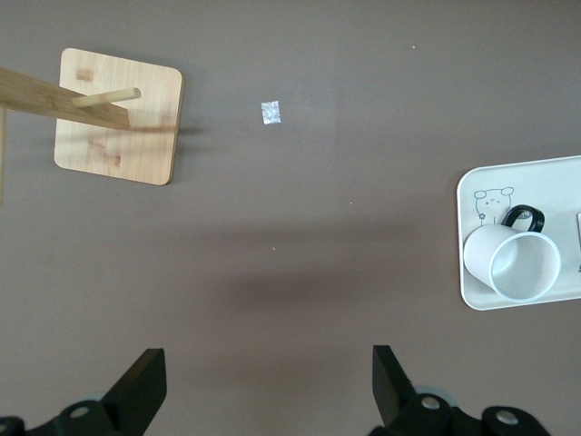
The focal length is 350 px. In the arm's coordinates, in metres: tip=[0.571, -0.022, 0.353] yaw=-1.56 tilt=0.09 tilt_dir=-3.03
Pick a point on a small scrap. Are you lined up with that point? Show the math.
Small scrap: pixel (270, 113)
Where the gripper would land: (284, 220)
Gap right in the image ≈ -0.015 m
Gap up in the image ≈ 0.151 m
Image right, in the arm's axes = (cos(yaw), sin(yaw)) = (cos(-1.56), sin(-1.56)) = (0.011, -1.000)
Image up, in the arm's axes = (-sin(yaw), cos(yaw)) = (1.000, 0.011)
Move = gap right · image right + gap up · image up = -0.015 · (0.011, -1.000) + 0.151 · (1.000, 0.011) = (0.151, 0.017) m
Goal = tip + move = (0.571, -0.022) + (0.151, 0.017) = (0.722, -0.005) m
Length of the move = √(0.151² + 0.017²) = 0.152 m
Lined up (within 0.02 m)? 0.152 ≥ 0.02, so no
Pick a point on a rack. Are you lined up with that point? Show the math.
Rack: pixel (118, 126)
Where the gripper would land: (284, 220)
Gap right in the image ≈ -0.217 m
Gap up in the image ≈ 0.134 m
Image right, in the arm's axes = (cos(yaw), sin(yaw)) = (cos(-1.56), sin(-1.56)) = (0.011, -1.000)
Image up, in the arm's axes = (-sin(yaw), cos(yaw)) = (1.000, 0.011)
Move = gap right · image right + gap up · image up = -0.217 · (0.011, -1.000) + 0.134 · (1.000, 0.011) = (0.132, 0.218) m
Goal = tip + move = (0.571, -0.022) + (0.132, 0.218) = (0.703, 0.196) m
Length of the move = √(0.132² + 0.218²) = 0.255 m
Lined up (within 0.02 m)? 0.255 ≥ 0.02, so no
